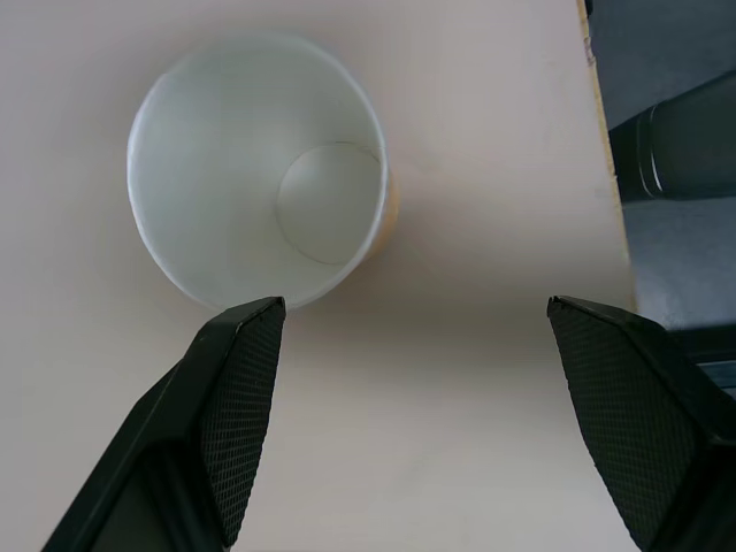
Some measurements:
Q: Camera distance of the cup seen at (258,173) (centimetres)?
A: 18.5 centimetres
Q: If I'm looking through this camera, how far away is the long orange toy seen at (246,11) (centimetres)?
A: There isn't a long orange toy in this view.
